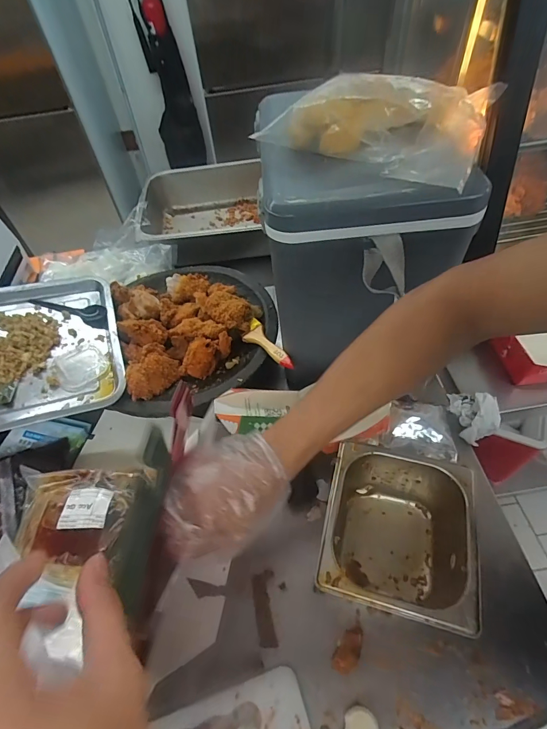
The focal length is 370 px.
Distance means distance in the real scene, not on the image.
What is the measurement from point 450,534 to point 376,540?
0.094m

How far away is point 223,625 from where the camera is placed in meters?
0.454

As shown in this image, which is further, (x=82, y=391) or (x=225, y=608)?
(x=82, y=391)

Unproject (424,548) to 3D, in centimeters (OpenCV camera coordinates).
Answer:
(19.8, 24.2, 49.0)

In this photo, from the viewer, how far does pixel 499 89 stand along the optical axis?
1.431 feet

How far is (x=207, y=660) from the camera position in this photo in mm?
432

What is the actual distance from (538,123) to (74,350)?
75.8cm

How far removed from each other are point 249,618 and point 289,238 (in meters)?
0.454

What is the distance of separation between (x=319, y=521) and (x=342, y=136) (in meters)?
0.482

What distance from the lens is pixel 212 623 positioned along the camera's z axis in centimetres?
45.5

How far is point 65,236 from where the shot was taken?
2.045 metres

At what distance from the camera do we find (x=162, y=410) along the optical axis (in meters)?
0.568

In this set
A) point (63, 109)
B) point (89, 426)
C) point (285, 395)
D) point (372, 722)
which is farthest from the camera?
point (63, 109)

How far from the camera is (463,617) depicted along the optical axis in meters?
0.362

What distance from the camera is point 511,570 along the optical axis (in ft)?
1.514

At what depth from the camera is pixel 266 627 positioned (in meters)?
0.449

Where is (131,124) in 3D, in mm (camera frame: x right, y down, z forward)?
(-805, -1364, 2119)

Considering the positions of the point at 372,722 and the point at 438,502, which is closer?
the point at 372,722

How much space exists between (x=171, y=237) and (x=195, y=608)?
67.9cm

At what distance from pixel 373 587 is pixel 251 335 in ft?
1.314

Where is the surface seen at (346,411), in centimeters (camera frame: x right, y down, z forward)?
(6.9, 4.5, 35.4)

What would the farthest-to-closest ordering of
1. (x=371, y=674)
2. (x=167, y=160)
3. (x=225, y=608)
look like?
1. (x=167, y=160)
2. (x=225, y=608)
3. (x=371, y=674)

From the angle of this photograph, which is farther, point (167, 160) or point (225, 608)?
point (167, 160)
